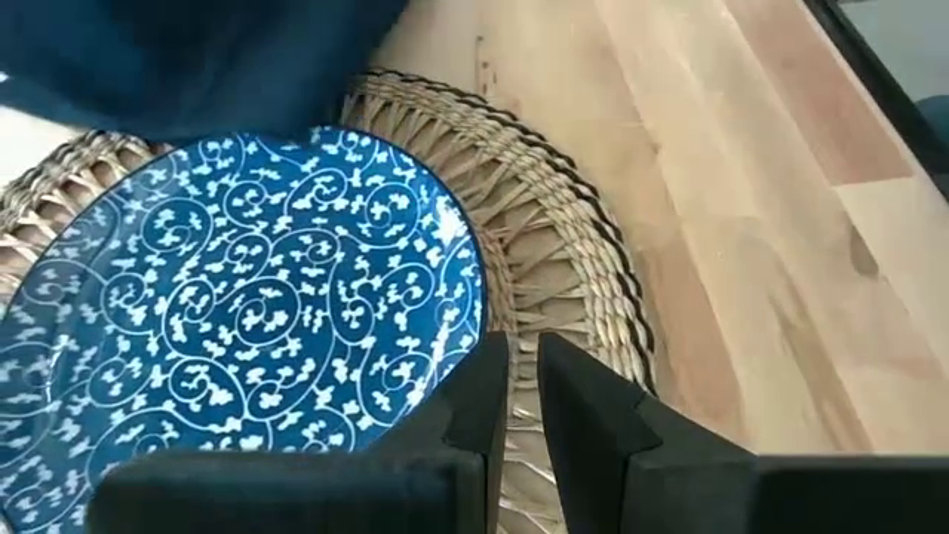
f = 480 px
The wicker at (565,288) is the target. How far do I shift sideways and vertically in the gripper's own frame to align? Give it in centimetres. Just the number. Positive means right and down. (3.2, 3.2)
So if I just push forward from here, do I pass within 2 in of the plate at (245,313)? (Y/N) N
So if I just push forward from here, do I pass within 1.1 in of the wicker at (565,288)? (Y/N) N
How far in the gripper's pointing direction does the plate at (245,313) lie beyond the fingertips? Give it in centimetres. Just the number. 10.4
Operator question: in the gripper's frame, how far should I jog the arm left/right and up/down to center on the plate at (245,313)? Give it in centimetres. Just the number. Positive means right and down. (-11.8, 3.9)
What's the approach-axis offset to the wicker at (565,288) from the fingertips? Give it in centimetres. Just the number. 12.0
